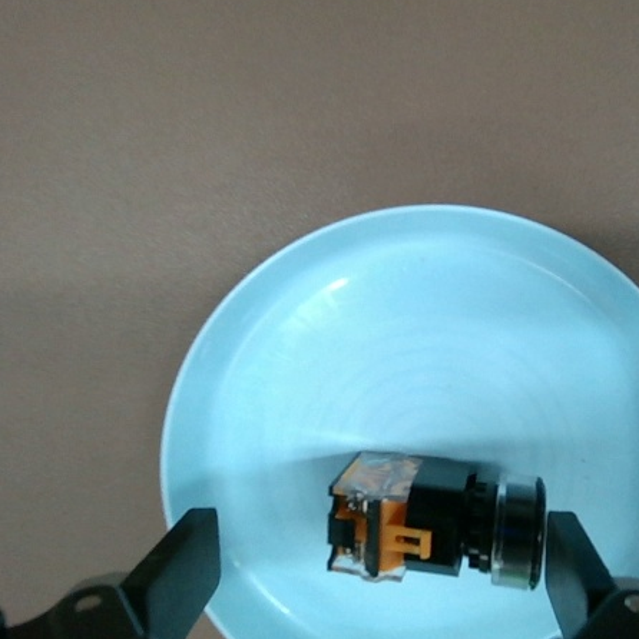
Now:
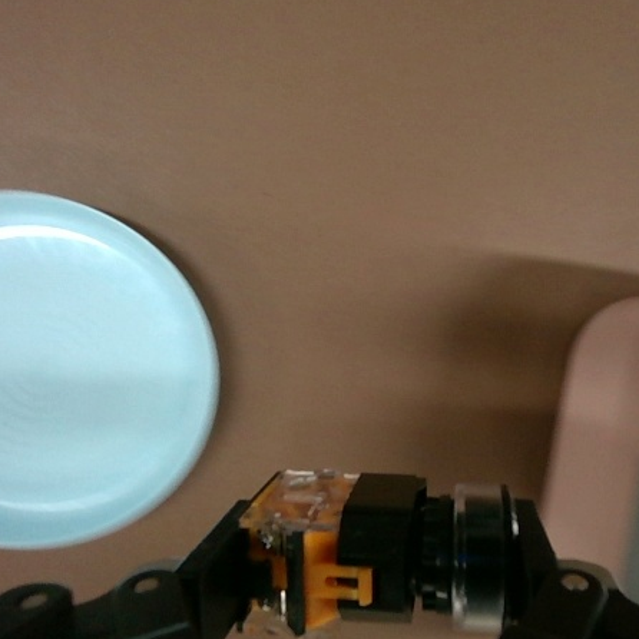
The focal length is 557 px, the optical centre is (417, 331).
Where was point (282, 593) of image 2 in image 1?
moved
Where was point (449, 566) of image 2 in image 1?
moved
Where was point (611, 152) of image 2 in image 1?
out of view
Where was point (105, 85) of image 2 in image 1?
[454, 18]
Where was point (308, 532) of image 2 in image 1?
moved
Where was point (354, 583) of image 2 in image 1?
moved
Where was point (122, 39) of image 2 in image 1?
out of view
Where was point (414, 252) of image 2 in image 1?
out of view
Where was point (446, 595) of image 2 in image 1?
moved
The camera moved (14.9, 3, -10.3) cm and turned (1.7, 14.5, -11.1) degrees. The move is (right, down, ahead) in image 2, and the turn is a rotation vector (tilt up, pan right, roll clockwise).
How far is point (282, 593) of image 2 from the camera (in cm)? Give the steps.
In image 1: it moved, so can't triangulate
Depth by eye ≈ 13.2 cm
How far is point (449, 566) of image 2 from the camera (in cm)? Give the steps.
In image 1: it moved, so can't triangulate
Depth by eye ≈ 13.3 cm
